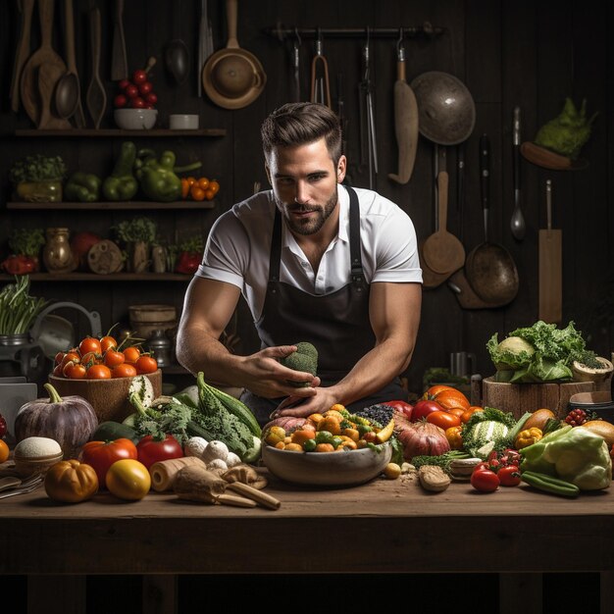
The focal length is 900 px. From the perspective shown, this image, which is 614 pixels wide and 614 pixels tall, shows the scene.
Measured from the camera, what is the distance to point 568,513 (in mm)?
1707

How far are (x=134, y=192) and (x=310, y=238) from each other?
2.32m

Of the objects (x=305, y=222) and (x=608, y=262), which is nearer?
(x=305, y=222)

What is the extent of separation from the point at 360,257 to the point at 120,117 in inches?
99.9

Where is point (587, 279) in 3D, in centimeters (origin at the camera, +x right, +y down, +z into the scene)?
(163, -16, 521)

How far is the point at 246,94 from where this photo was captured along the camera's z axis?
5062 millimetres

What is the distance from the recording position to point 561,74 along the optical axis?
203 inches

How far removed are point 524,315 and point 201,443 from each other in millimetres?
3550

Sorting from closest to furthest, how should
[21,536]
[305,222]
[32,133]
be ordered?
1. [21,536]
2. [305,222]
3. [32,133]

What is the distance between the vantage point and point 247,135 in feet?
16.8

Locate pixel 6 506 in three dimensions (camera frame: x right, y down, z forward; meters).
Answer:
(-0.60, 0.40, 1.78)

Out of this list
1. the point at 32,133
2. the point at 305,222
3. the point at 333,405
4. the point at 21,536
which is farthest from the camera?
the point at 32,133

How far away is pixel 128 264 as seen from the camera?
4.99 metres

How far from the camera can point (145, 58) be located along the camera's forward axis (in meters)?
5.07

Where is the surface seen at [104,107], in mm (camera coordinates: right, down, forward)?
(-1134, -1118, 5016)

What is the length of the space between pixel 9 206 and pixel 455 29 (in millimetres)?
2689

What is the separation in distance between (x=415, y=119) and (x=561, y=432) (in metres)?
3.35

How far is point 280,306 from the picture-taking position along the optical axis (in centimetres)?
294

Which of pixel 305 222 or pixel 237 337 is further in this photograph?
pixel 237 337

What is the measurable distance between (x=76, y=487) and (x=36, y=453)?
22 centimetres

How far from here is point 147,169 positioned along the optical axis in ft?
16.1

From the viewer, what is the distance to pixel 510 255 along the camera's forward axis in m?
5.14
